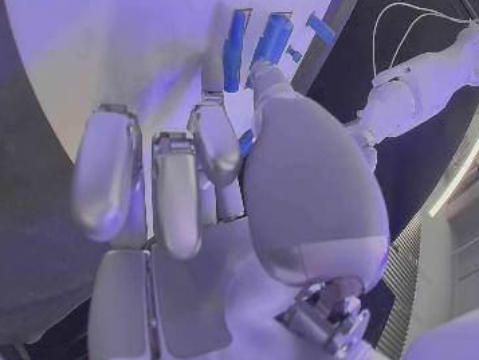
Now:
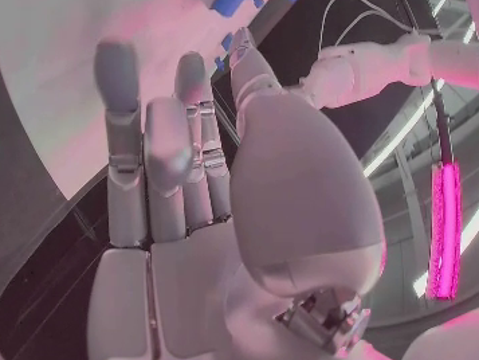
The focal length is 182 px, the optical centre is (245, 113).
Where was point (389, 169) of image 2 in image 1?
[474, 181]
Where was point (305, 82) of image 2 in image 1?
[362, 116]
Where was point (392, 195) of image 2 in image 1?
out of view
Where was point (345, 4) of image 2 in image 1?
[394, 16]
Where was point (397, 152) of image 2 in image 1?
out of view
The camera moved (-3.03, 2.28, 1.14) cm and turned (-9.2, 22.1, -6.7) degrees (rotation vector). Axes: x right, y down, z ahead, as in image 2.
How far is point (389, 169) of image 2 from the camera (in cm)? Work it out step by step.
In image 1: (474, 181)
Lens distortion: too large to triangulate
Depth by eye ~ 234.2 cm
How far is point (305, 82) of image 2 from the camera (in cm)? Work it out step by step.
In image 1: (362, 116)
Lens distortion: too large to triangulate
Depth by eye ~ 36.1 cm
